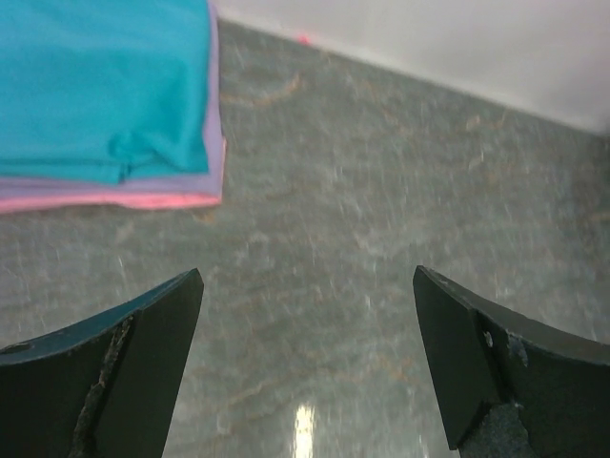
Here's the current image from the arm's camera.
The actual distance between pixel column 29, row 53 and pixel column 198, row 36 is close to 147 mm.
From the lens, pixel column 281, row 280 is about 385 mm away.
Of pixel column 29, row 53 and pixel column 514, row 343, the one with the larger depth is pixel column 29, row 53.
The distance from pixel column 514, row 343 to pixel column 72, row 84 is 379 mm.
